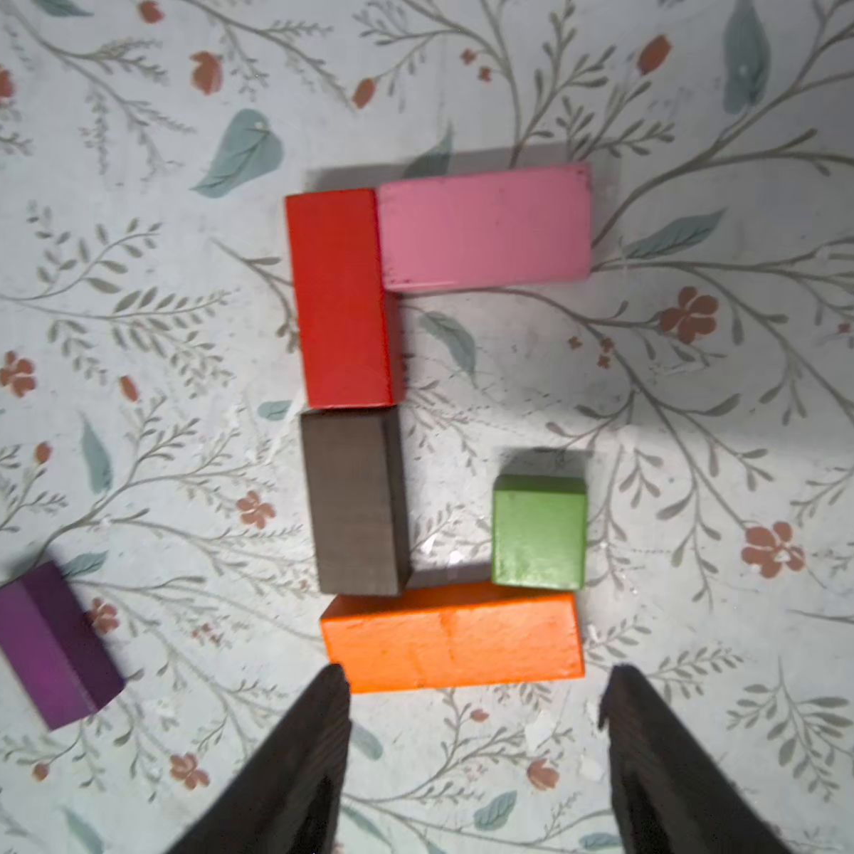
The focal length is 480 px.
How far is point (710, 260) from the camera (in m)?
0.14
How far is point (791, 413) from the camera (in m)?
0.15
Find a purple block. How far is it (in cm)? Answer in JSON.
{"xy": [47, 642], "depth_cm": 19.0}
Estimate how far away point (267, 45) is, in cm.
15.1
